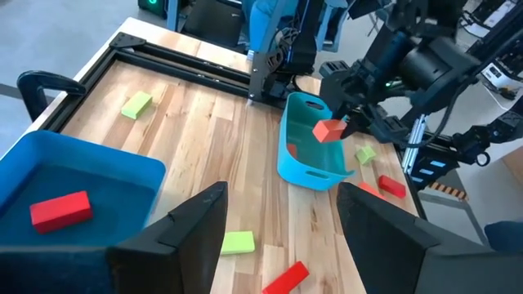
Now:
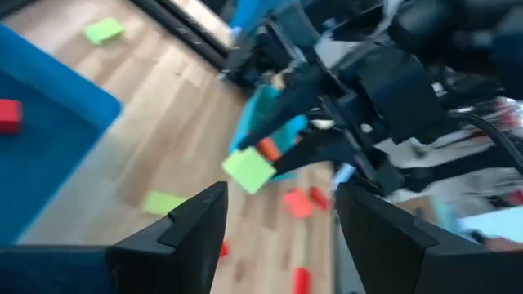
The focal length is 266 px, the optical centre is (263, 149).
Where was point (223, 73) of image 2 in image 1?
[250, 99]
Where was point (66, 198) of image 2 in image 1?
hidden
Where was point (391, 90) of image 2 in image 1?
moved
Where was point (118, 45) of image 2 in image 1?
[151, 111]
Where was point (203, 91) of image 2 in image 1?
[236, 122]
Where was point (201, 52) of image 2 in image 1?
[224, 88]
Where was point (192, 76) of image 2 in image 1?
[222, 112]
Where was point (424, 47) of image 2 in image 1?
moved
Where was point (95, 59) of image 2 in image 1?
[137, 130]
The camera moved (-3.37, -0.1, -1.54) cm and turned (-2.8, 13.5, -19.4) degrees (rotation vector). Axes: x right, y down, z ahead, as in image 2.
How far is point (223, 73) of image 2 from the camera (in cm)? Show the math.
In image 1: (250, 99)
Lens distortion: small
Without the rotation = (250, 99) rotated by (2.8, -13.5, 19.4) degrees = (207, 71)
Shift in x = 207 - 223 = -16 px
Pixels from centre = 207 - 263 = -56 px
Depth = (focal length · move right - pixels from centre · move ahead) / shift = (266 · (-3.37) - (-56) · (-1.54)) / (-16) = (-896.42 - 86.24) / (-16) = -982.66 / (-16) = 61.4 cm
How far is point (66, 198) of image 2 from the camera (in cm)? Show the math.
In image 1: hidden, so can't triangulate
Depth by eye ≈ 32.6 cm
